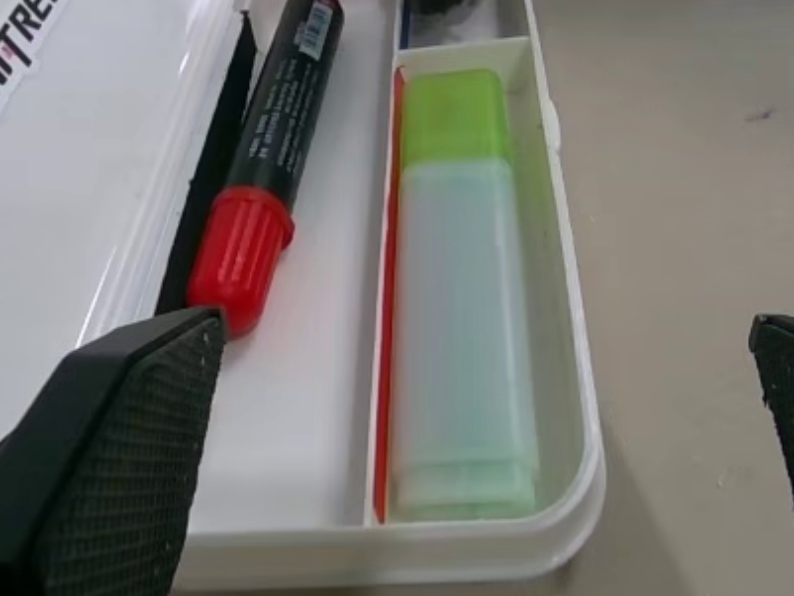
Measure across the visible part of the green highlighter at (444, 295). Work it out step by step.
Physical size: about 2.6 cm
Edge pixels: (397, 295), (523, 295)
Size in the image = 523 - 397 = 126 px
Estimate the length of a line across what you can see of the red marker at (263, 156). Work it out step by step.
Physical size: about 1.6 cm
Edge pixels: (237, 147), (302, 171)
Size in the image = sqrt((302 - 237)^2 + (171 - 147)^2) = 69 px
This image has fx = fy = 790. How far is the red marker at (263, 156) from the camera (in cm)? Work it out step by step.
Distance = focal length * physical size / size in the image = 790 * 1.6 / 69 = 18.3 cm
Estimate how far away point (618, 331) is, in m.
0.165
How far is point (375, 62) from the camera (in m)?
0.231
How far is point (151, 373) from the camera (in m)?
0.079
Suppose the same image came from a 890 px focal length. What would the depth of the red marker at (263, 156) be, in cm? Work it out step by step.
Distance = focal length * physical size / size in the image = 890 * 1.6 / 69 = 20.6 cm
